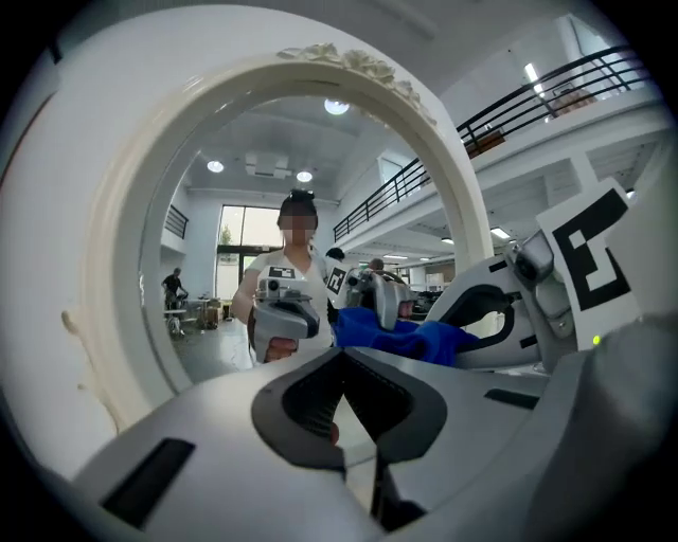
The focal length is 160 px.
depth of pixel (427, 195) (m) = 2.48
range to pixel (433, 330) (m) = 0.11
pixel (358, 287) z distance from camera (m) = 0.28
